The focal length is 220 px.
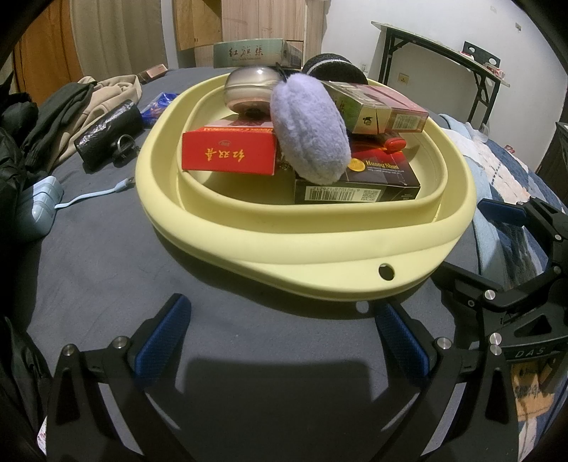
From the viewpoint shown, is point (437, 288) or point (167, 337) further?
point (437, 288)

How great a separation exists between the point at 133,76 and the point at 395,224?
19.93 inches

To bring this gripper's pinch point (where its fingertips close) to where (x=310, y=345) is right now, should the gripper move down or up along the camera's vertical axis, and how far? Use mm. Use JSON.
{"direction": "down", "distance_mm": 21}

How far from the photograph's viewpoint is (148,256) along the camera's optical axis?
12.1cm

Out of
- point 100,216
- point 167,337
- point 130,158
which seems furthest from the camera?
point 130,158

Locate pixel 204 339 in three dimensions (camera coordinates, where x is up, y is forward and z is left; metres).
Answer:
(-0.054, 0.097, 0.038)

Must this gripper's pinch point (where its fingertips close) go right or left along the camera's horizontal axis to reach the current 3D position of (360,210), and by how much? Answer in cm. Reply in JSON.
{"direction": "right", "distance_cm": 3.7}

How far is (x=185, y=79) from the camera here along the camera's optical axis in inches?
12.42

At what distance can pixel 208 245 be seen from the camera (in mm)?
82

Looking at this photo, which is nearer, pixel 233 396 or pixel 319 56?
pixel 233 396

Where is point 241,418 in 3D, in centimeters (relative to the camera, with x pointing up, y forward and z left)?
(-8.8, 7.4, 1.8)

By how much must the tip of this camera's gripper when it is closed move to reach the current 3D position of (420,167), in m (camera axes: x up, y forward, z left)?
(0.090, 0.012, -0.118)

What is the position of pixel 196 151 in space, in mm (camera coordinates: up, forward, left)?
(45, 105, 44)

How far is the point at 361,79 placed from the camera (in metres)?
0.15

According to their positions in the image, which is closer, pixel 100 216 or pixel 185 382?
pixel 185 382

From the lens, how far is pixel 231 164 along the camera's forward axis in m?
0.10

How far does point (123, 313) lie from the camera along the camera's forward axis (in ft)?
0.33

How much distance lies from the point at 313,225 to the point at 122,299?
0.12 m

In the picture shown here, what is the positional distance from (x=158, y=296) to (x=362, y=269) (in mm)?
109

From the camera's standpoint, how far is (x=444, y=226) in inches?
3.16

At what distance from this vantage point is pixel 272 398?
81 millimetres

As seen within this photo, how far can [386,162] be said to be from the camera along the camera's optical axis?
11.8cm

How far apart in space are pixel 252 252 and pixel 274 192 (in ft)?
0.21

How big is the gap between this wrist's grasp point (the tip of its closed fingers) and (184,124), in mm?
141

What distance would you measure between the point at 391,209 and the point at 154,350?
0.12 m

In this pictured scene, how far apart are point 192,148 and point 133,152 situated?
0.14 m

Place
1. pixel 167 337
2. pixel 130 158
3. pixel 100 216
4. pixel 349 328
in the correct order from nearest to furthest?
pixel 167 337 < pixel 349 328 < pixel 100 216 < pixel 130 158
